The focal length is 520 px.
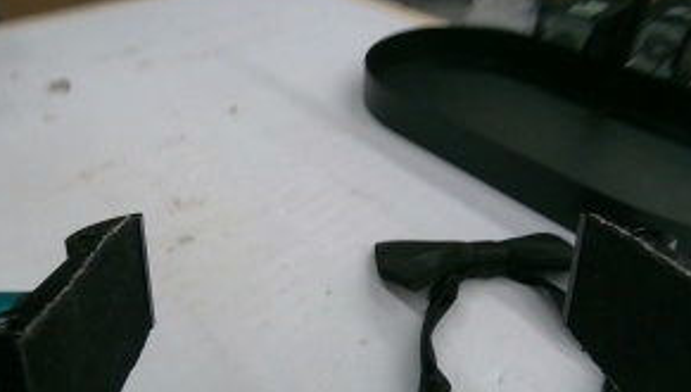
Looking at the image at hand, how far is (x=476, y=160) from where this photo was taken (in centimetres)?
31.2

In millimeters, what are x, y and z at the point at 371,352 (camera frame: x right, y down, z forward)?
(11, 66, 215)

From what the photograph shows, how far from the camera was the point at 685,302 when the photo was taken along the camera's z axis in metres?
0.08

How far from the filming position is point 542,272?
250 mm

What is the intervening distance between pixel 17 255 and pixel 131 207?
0.207 feet

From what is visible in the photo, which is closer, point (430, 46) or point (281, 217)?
point (281, 217)

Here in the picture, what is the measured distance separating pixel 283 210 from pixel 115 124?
161mm

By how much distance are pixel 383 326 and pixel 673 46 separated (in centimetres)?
163.9

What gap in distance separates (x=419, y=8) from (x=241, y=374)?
264.1cm

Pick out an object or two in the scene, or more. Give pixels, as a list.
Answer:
- bow tie (490, 338)

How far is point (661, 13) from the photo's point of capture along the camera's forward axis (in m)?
1.56

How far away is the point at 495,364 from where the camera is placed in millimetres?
214

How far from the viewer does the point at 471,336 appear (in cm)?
22.5

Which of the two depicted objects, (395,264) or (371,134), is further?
(371,134)

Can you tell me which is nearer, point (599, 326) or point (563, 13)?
point (599, 326)

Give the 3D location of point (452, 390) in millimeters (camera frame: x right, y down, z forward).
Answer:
(42, 77, 203)

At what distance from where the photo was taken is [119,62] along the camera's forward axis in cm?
45.2

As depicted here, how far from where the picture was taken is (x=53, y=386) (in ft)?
0.20
